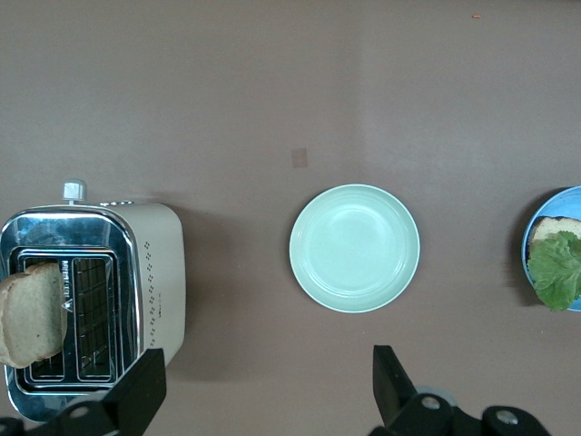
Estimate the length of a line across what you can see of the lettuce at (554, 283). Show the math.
Actual span ≈ 11.1 cm
Edge pixels: (554, 236), (554, 310)
Span in pixels = 310 - 236 = 74 px
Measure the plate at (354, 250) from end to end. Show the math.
Actual span ≈ 20.0 cm
Edge pixels: (290, 248), (419, 248)
Span in pixels = 419 - 290 = 129 px
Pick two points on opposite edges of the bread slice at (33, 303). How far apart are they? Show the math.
Actual span ≈ 10.1 cm
Edge pixels: (33, 265), (33, 361)
Span in pixels = 361 - 265 = 96 px
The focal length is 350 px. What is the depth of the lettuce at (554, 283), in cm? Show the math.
Distance from the camera = focal length × actual span / span in pixels = 350 × 11.1 / 74 = 52.5 cm
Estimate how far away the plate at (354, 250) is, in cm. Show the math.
Distance from the camera = focal length × actual span / span in pixels = 350 × 20.0 / 129 = 54.3 cm
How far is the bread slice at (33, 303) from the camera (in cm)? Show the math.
Distance from the camera = focal length × actual span / span in pixels = 350 × 10.1 / 96 = 36.8 cm
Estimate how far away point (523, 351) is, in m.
0.578
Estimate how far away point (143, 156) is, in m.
0.546
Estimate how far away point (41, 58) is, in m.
0.532
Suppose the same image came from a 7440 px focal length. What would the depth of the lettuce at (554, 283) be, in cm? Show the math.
Distance from the camera = focal length × actual span / span in pixels = 7440 × 11.1 / 74 = 1116.0 cm
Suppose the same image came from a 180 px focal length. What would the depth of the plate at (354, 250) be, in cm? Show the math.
Distance from the camera = focal length × actual span / span in pixels = 180 × 20.0 / 129 = 27.9 cm
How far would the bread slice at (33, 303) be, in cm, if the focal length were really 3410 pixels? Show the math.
Distance from the camera = focal length × actual span / span in pixels = 3410 × 10.1 / 96 = 358.8 cm
